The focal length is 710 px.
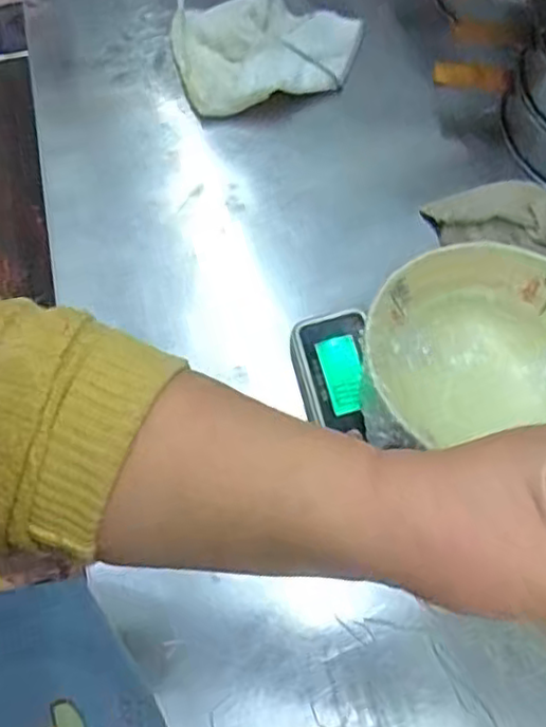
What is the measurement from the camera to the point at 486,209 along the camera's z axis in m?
0.65

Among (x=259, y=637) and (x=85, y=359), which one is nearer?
(x=85, y=359)

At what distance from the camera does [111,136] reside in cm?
69.8

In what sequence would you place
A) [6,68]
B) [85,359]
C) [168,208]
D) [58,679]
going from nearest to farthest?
[58,679], [85,359], [168,208], [6,68]

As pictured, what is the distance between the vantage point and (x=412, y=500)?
259 millimetres

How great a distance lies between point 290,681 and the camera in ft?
1.67

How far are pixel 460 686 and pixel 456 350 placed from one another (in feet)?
0.75

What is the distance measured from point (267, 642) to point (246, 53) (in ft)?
1.96

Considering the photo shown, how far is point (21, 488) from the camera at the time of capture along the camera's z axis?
10.85 inches

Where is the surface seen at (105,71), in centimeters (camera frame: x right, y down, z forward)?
(-19.5, -34.0, 77.5)

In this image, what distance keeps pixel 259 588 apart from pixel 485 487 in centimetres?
31.1

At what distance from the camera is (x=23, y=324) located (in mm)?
294

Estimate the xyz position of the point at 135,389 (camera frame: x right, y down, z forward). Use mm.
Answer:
(-56, 9, 284)

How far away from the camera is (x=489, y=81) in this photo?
0.69 m

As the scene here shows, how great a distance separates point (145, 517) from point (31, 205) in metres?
1.80

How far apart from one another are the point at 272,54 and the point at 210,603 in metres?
0.56

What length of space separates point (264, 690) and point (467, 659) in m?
0.14

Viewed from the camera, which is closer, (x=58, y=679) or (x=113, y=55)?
(x=58, y=679)

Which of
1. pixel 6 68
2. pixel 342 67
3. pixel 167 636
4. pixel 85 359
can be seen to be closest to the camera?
pixel 85 359

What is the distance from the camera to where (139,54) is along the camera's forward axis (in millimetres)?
789

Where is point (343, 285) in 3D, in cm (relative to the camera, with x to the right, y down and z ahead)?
(6.2, -7.4, 64.6)

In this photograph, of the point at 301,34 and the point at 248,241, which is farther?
the point at 301,34

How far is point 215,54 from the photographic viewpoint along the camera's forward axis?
2.549 ft
